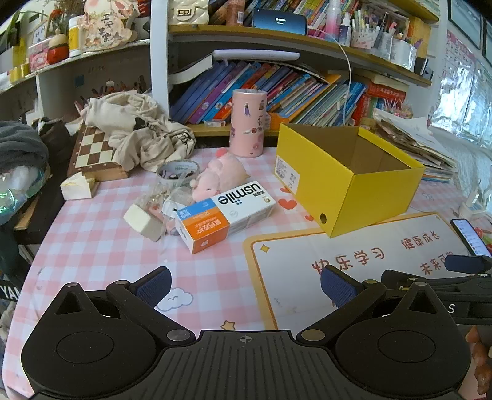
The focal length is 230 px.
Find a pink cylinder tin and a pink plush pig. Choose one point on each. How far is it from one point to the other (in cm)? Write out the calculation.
Pink cylinder tin: pixel (249, 123), depth ≈ 50.9 cm
Pink plush pig: pixel (220, 177), depth ≈ 36.6 cm
Offset in the image plane ≈ 15.9 cm
Depth offset = 50.9 − 36.6 = 14.3 cm
Total distance = √(offset in the image plane² + depth offset²) = √(15.9² + 14.3²) = 21.4 cm
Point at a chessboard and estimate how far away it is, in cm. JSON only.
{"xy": [95, 154], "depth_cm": 42.2}
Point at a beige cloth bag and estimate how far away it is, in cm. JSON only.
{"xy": [138, 135], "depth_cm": 43.8}
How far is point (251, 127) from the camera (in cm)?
51.8
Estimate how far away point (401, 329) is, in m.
0.053
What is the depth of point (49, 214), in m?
0.333
